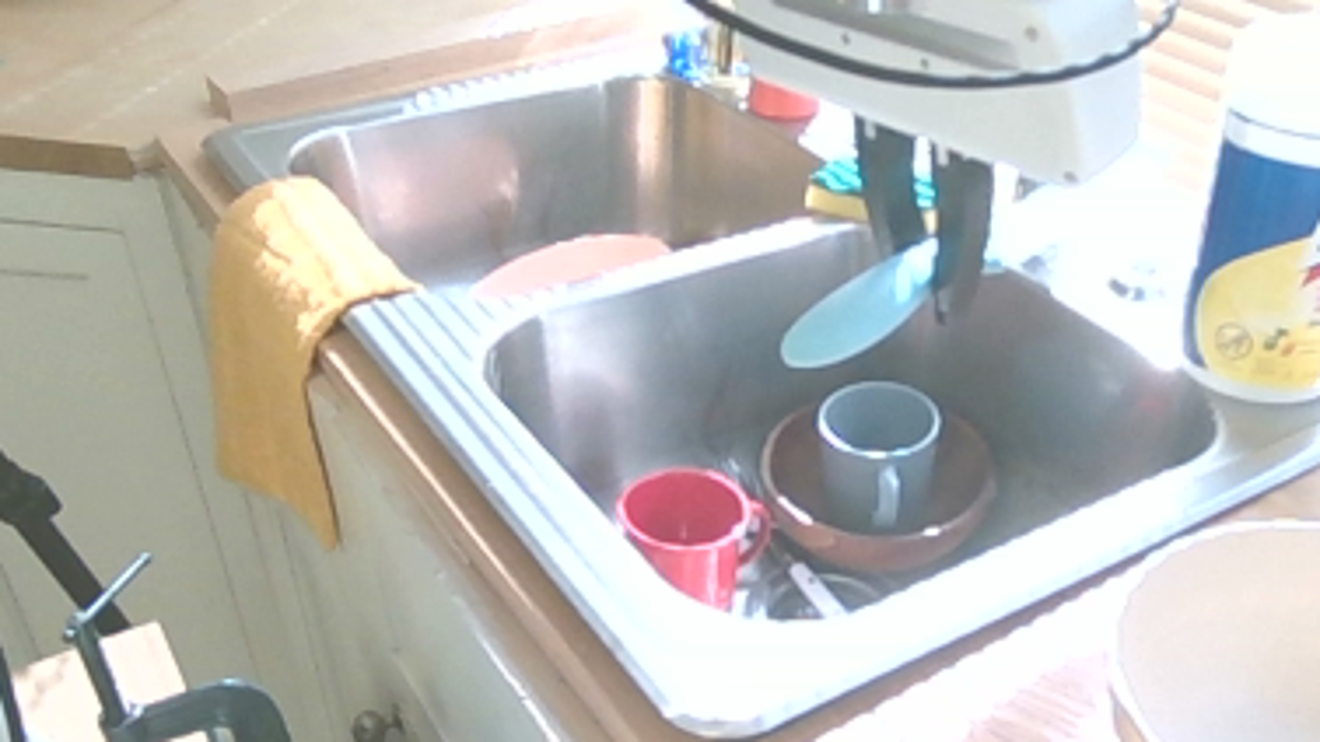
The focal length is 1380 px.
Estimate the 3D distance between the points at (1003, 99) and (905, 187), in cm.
9.6
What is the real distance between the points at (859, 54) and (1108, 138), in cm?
11.7
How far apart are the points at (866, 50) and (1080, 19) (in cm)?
10.9
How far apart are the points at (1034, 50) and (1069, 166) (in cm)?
4.5
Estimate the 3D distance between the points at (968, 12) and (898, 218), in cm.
12.2
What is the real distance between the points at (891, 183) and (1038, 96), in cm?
11.3
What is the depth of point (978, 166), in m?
0.58
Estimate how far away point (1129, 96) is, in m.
0.51
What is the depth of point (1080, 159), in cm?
50.7
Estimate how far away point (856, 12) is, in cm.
56.2
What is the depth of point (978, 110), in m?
0.53
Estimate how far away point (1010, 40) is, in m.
0.51
